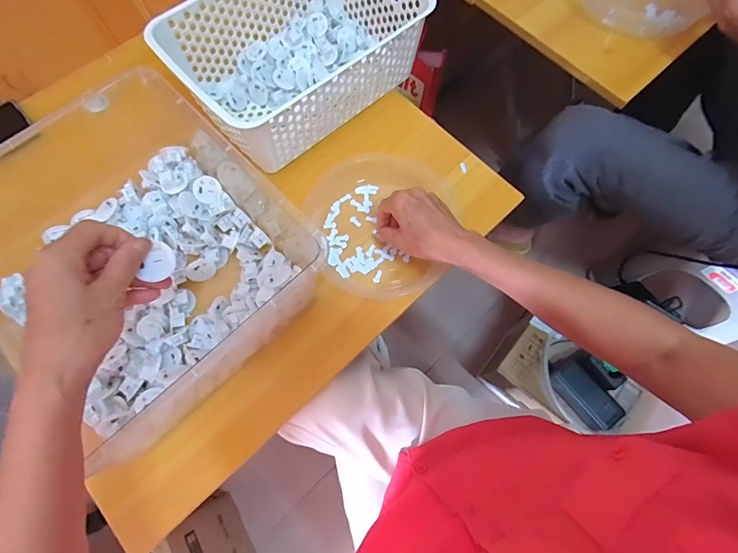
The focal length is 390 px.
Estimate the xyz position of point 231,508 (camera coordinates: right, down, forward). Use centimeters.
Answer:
(-28.9, 48.6, 80.5)

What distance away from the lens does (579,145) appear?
54.5 cm

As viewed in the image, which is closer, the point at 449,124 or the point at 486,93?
the point at 486,93

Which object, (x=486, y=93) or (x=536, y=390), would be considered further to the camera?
(x=486, y=93)

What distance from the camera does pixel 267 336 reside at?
1.397 feet

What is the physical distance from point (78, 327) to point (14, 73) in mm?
532

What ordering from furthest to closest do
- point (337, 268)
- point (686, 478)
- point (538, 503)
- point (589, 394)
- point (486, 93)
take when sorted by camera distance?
point (486, 93), point (589, 394), point (337, 268), point (538, 503), point (686, 478)

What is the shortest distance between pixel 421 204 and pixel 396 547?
0.33 m

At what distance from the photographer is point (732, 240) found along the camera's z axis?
573 millimetres

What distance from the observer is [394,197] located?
424mm

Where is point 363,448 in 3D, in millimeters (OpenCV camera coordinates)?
(-7, 198, 443)

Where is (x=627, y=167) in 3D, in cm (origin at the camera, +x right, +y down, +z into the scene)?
(37.0, -15.7, 55.3)

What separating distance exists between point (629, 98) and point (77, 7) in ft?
2.60

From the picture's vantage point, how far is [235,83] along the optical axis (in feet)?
1.82

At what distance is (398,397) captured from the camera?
0.46 metres

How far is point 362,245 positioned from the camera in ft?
1.59

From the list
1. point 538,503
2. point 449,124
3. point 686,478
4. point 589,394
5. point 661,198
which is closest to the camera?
point 686,478

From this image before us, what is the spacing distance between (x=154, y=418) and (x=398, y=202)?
324mm

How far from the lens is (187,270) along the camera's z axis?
449 mm

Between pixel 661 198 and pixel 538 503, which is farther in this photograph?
pixel 661 198

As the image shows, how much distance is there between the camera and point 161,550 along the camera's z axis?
21.50 inches

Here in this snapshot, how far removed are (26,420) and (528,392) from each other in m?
0.74

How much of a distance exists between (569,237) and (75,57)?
1.20 meters
